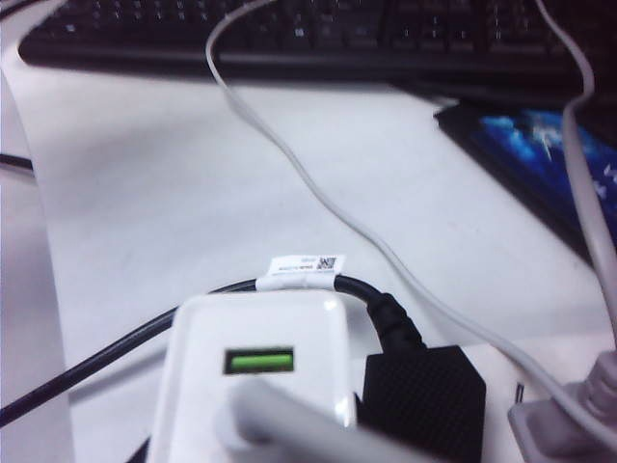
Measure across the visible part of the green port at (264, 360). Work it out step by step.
Physical size: about 1.2 cm
Edges: (224, 362), (294, 359)
Size in pixels = sqrt((294 - 224)^2 + (362 - 359)^2) = 70 px
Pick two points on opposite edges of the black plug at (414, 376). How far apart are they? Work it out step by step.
Physical size: about 3.4 cm
Edges: (365, 372), (484, 383)
Size in pixels = sqrt((484 - 365)^2 + (383 - 372)^2) = 120 px
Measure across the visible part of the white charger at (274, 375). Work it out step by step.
Physical size: about 3.3 cm
Edges: (163, 378), (349, 374)
Size in pixels = sqrt((349 - 163)^2 + (378 - 374)^2) = 186 px
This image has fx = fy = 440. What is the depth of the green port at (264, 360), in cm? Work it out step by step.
Distance = focal length * physical size / size in pixels = 440 * 1.2 / 70 = 7.5 cm
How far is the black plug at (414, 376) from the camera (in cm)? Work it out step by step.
Distance = focal length * physical size / size in pixels = 440 * 3.4 / 120 = 12.5 cm
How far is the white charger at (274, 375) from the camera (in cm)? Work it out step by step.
Distance = focal length * physical size / size in pixels = 440 * 3.3 / 186 = 7.8 cm
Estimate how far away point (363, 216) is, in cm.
24.1
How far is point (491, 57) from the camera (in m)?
0.309
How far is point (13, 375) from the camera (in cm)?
18.9
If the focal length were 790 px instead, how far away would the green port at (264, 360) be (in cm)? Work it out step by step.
Distance = focal length * physical size / size in pixels = 790 * 1.2 / 70 = 13.5 cm
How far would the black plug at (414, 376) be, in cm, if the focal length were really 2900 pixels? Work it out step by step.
Distance = focal length * physical size / size in pixels = 2900 * 3.4 / 120 = 82.2 cm
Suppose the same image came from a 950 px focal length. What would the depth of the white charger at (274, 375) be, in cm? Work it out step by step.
Distance = focal length * physical size / size in pixels = 950 * 3.3 / 186 = 16.9 cm
